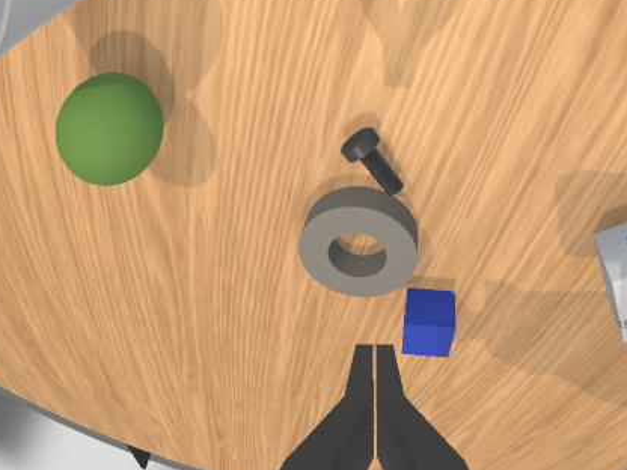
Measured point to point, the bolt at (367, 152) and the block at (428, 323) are 11.0 cm apart.
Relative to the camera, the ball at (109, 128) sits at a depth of 17.5 cm.
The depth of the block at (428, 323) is 24.1 cm.
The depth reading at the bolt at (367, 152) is 19.2 cm.
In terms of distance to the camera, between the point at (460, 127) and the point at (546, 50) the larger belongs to the point at (460, 127).
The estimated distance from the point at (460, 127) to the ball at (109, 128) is 16.1 cm.
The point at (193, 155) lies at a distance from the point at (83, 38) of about 9.5 cm.
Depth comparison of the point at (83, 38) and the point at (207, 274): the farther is the point at (207, 274).
